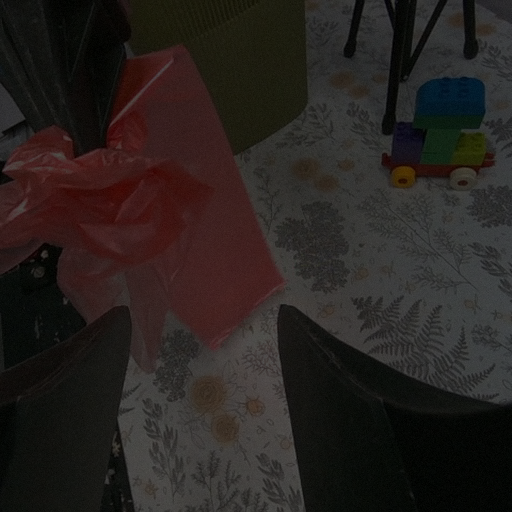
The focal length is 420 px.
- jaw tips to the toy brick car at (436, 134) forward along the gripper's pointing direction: 31.3 cm
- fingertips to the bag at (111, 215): 5.0 cm
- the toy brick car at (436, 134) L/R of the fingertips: right
